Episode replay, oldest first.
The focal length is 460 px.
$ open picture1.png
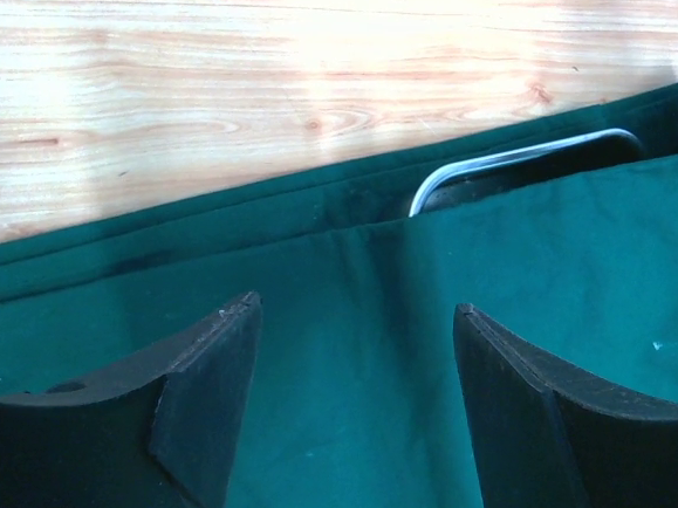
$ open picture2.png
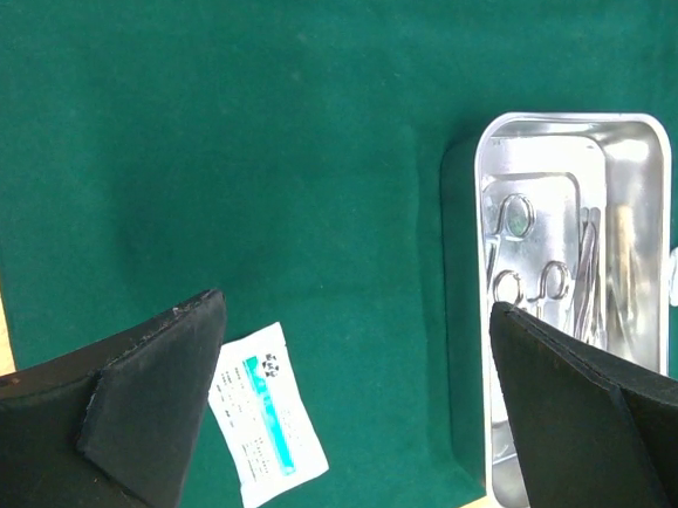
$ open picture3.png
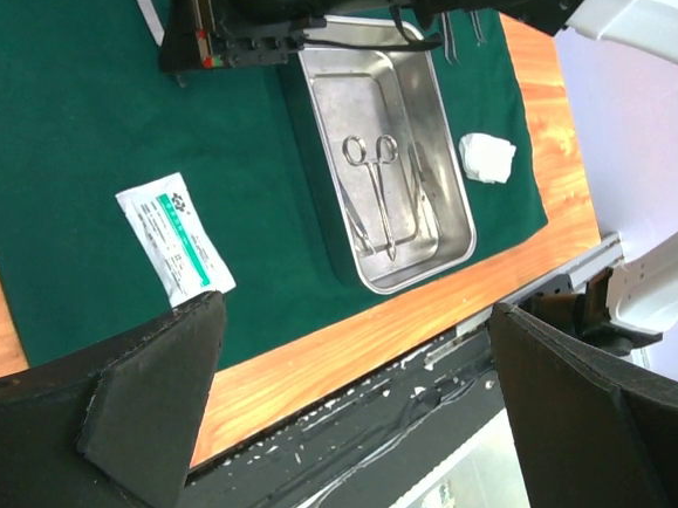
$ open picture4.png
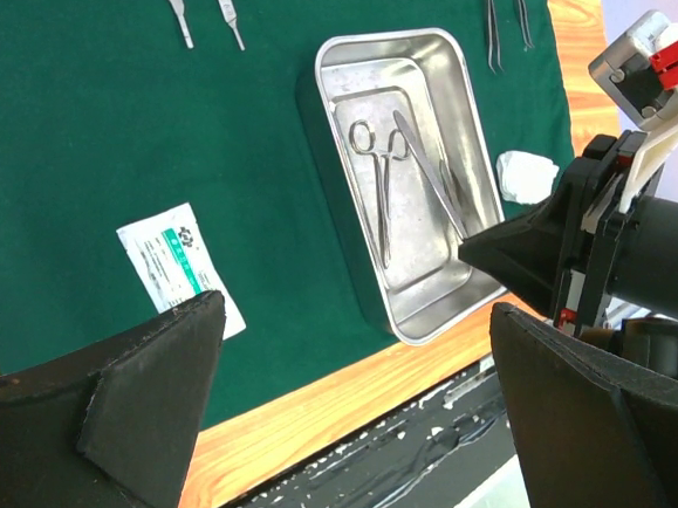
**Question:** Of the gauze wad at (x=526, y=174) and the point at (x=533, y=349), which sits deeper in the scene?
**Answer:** The gauze wad at (x=526, y=174)

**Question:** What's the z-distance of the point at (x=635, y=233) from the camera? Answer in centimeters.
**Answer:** Around 21.6 centimetres

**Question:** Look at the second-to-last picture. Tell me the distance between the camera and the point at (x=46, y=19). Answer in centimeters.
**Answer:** Around 29.6 centimetres

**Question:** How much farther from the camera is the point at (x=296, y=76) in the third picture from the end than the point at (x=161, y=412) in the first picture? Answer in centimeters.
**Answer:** 16.2 centimetres

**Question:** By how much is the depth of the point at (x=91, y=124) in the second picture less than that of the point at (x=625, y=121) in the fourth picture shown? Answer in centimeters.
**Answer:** 47.0 centimetres

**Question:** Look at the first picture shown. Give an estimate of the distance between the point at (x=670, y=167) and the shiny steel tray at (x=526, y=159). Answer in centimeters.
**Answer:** Around 10.2 centimetres

